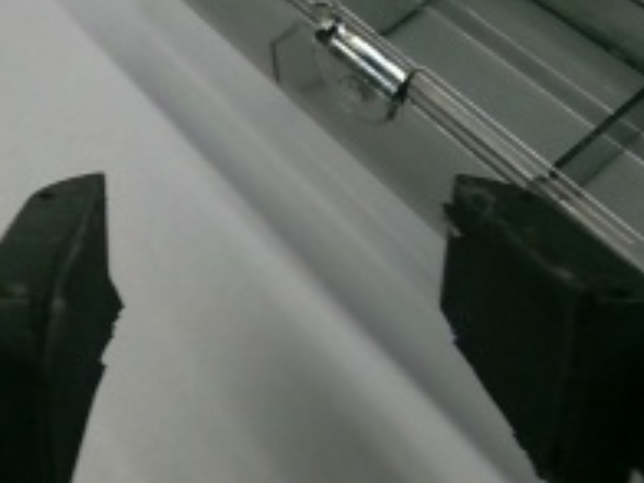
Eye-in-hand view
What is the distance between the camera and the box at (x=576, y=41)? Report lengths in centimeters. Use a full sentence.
The box at (x=576, y=41) lies at roughly 17.8 centimetres from the camera.
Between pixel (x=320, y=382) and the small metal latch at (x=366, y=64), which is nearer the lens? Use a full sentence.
Of the small metal latch at (x=366, y=64) and pixel (x=320, y=382), the lower depth value goes to the small metal latch at (x=366, y=64).
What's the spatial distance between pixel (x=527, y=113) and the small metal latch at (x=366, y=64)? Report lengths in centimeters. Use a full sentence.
Pixel (x=527, y=113) and the small metal latch at (x=366, y=64) sit about 6.3 centimetres from each other.
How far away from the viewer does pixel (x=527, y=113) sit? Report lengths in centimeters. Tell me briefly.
Pixel (x=527, y=113) lies at roughly 17.0 centimetres from the camera.
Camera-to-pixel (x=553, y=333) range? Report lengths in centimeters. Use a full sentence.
Relative to the camera, pixel (x=553, y=333) sits at a depth of 7.7 centimetres.
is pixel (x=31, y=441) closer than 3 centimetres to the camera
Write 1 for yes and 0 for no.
0
